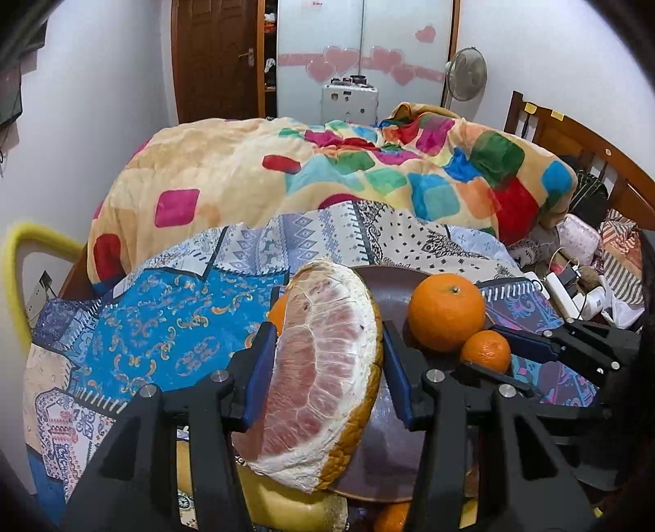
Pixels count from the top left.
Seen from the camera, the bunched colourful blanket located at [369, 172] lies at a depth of 0.514 m.
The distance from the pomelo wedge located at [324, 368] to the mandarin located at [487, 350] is 0.110 m.
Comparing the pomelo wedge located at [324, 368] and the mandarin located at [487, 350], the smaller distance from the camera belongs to the pomelo wedge.
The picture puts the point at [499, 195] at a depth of 0.495 m.
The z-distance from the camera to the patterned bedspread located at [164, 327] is 0.189 m.
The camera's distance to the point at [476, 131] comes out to 0.556 m.
